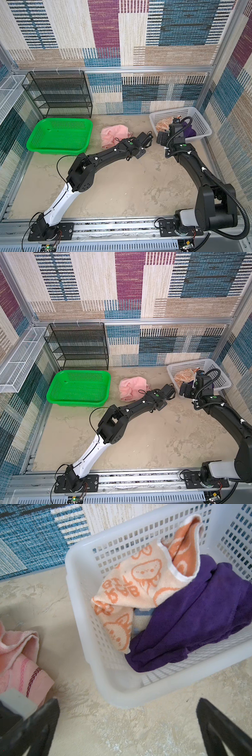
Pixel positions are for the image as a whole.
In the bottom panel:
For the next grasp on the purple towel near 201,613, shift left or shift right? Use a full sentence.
Relative to the end effector, the purple towel near 201,613 falls on the right.
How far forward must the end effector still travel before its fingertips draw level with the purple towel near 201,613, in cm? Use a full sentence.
Along where the gripper points, the separation between its tips and the purple towel near 201,613 is 12.8 cm.
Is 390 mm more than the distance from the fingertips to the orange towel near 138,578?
yes
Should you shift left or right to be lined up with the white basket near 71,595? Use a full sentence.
To bring the tool in line with the white basket near 71,595, nudge it left.
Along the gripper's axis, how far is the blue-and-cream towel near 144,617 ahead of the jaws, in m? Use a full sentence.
Along where the gripper points, the separation between its tips and the blue-and-cream towel near 144,617 is 0.152 m.
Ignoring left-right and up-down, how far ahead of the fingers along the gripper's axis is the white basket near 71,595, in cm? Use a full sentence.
The approach-axis offset between the TCP and the white basket near 71,595 is 14.8 cm.
